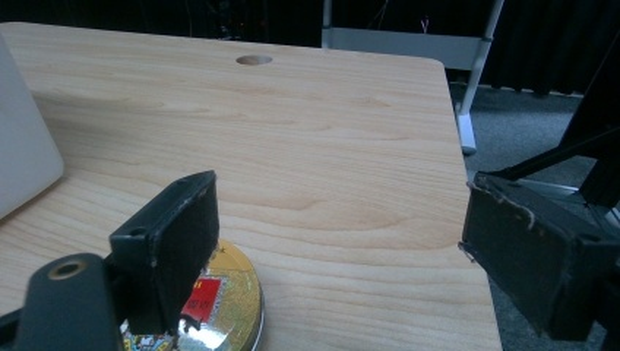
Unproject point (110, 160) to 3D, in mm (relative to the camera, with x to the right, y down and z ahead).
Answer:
(-147, -11, 233)

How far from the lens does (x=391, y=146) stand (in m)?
0.26

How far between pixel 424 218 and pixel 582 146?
3.792 ft

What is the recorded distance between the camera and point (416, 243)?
175 millimetres

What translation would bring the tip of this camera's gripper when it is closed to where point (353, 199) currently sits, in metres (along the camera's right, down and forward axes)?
(0.019, 0.009, 0.091)

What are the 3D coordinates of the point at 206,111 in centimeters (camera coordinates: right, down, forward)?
(-9.7, -6.0, 30.1)

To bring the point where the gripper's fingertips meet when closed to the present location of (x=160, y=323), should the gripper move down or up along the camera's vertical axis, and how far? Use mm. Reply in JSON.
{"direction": "down", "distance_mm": 25}

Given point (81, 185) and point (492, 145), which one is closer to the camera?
point (81, 185)

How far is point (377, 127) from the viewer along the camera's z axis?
28.4 centimetres

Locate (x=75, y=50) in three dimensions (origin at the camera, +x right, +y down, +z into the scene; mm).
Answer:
(-340, -181, 457)

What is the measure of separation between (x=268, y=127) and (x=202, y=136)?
5.6 centimetres

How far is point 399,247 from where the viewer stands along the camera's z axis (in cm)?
17.2

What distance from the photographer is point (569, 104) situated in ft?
6.33

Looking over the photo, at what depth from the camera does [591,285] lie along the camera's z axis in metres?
0.06

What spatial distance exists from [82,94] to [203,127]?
161 mm

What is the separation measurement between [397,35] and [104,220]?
5.188ft

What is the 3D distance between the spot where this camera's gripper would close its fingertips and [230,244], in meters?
0.06

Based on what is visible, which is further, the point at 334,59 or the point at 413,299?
the point at 334,59

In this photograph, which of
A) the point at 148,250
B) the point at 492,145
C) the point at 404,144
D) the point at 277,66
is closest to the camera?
the point at 148,250

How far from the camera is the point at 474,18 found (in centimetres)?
165.8

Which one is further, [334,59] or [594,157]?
[594,157]

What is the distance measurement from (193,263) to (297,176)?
0.14 meters

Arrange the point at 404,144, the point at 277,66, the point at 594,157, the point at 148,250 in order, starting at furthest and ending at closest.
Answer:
the point at 594,157, the point at 277,66, the point at 404,144, the point at 148,250

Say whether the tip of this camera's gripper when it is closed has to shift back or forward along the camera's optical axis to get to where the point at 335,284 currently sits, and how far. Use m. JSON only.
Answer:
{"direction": "forward", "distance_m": 0.040}

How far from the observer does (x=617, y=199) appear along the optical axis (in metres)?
1.08

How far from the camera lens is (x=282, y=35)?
6.496 ft

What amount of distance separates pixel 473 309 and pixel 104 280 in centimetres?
14.7
